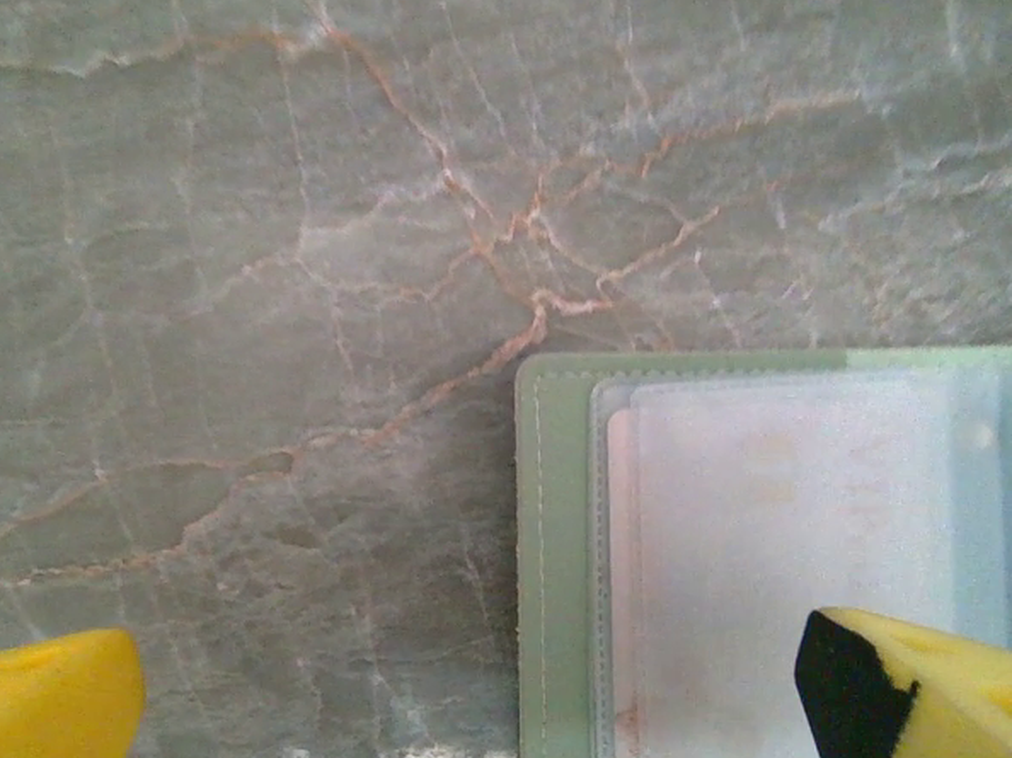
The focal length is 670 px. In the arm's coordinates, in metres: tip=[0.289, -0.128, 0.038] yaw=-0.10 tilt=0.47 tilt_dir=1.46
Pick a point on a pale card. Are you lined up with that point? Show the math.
Pale card: at (774, 551)
Spot straight below the gripper: (468, 588)
Gap right in the image ~ 0.051 m
Gap up in the image ~ 0.008 m
Image right, in the arm's axes = (cos(yaw), sin(yaw)) = (cos(-0.10), sin(-0.10)) = (0.995, -0.100)
Image up, in the arm's axes = (-sin(yaw), cos(yaw)) = (0.100, 0.995)
Move = gap right * image right + gap up * image up = 0.051 * (0.995, -0.100) + 0.008 * (0.100, 0.995) = (0.052, 0.003) m
New position = tip + move = (0.289, -0.128) + (0.052, 0.003) = (0.341, -0.125) m
Length of the move = sqrt(0.052**2 + 0.003**2) = 0.052 m
Lined up (within 0.02 m)? 0.052 >= 0.02, so no
